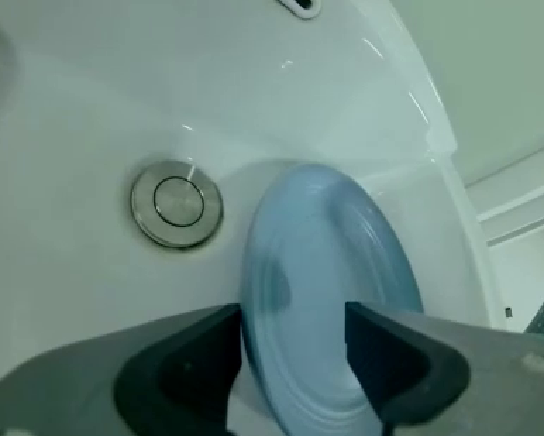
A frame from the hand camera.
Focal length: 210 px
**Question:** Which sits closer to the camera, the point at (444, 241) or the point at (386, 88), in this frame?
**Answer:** The point at (386, 88)

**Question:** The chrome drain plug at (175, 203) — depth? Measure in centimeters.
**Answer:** 13.6 centimetres

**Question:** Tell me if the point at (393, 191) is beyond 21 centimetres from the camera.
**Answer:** Yes

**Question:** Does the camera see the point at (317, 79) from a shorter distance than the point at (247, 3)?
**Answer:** No

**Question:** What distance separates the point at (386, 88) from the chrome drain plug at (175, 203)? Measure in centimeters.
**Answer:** 20.1 centimetres

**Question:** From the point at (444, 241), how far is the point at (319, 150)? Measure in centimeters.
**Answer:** 19.8 centimetres

